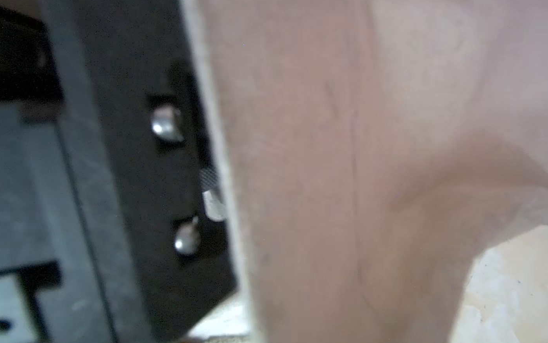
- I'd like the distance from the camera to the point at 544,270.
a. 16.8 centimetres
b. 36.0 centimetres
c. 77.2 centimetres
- a
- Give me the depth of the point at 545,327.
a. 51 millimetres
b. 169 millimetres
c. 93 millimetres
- b
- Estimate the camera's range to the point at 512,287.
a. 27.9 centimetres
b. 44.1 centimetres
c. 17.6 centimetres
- c
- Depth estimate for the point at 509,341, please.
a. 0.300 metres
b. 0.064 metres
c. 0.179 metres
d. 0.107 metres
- c
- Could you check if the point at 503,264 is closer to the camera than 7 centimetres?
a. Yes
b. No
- b
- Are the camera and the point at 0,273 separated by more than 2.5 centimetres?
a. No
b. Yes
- b
